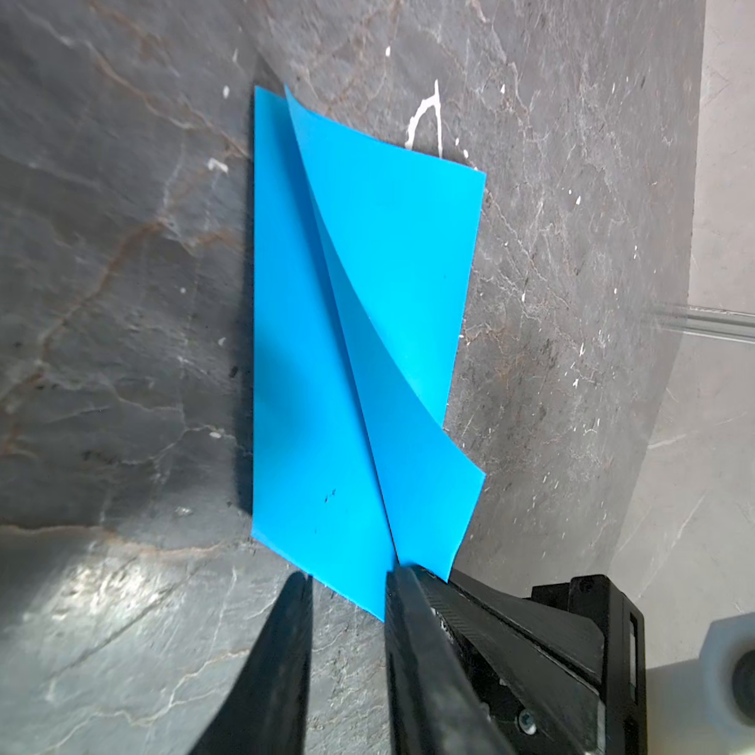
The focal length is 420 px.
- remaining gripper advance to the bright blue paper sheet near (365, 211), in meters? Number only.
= 0.068
